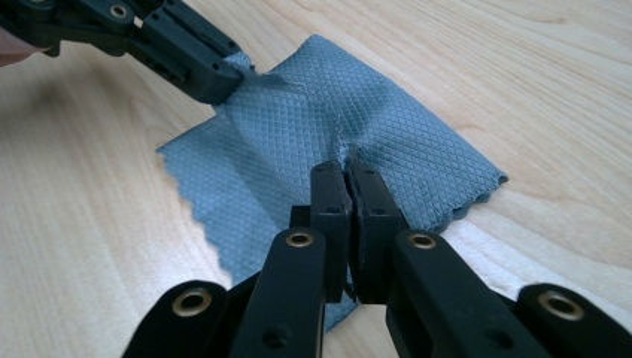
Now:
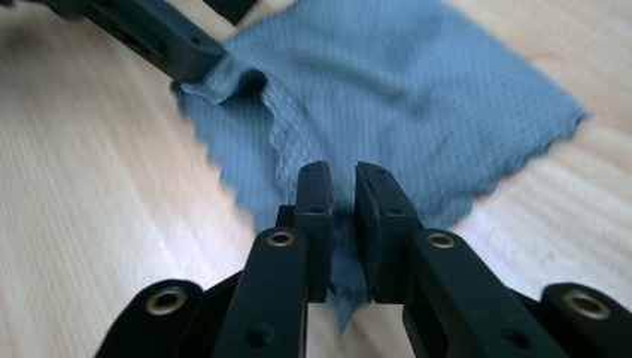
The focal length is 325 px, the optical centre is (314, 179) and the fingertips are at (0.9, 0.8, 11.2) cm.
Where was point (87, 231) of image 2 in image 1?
[62, 294]
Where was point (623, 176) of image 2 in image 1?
[530, 236]
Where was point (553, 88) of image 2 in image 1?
[477, 153]
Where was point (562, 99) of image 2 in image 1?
[485, 162]
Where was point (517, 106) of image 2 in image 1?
[451, 166]
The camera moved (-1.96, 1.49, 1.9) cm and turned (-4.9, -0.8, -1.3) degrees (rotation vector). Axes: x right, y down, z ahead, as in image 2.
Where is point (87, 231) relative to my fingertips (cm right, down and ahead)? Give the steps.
Same point in image 1: (62, 294)
Lens distortion: small
With the camera's turn undone = (62, 294) rotated by (4.9, 0.8, 1.3) degrees = (73, 257)
Shift in y = 257 - 231 = 26 px
Pixels from centre = 257 - 179 = 78 px
Depth = (focal length * move down - pixels from centre * move ahead) / shift = (325 * 1.49 - 78 * 1.9) / 26 = (484.25 - 148.2) / 26 = 336.05 / 26 = 12.9 cm
Right of the camera = (x - centre x) * depth / focal length = (87 - 314) * 12.9 / 325 = -9.0 cm
Down from the camera = (y - centre y) * depth / focal length = (231 - 179) * 12.9 / 325 = 2.1 cm
From the fingertips = (right, down, depth) - fingertips = (-9.0, 2.1, 12.9) - (0.9, 0.8, 11.2) = (-9.9, 1.3, 1.7) cm
Between the fingers? no
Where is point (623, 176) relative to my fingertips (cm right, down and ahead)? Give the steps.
Same point in image 1: (530, 236)
Lens distortion: small
With the camera's turn undone = (530, 236) rotated by (4.9, 0.8, 1.3) degrees = (533, 213)
Shift in x = 533 - 623 = -90 px
Pixels from centre = 533 - 314 = 219 px
Depth = (focal length * move right - pixels from centre * move ahead) / shift = (325 * (-1.96) - 219 * 1.9) / (-90) = (-637 - 416.1) / (-90) = -1053.1 / (-90) = 11.7 cm
Right of the camera ~ 11.3 cm
Down from the camera ~ -0.1 cm
From the fingertips = (right, down, depth) - fingertips = (11.3, -0.1, 11.7) - (0.9, 0.8, 11.2) = (10.4, -0.9, 0.5) cm
Between the fingers? no
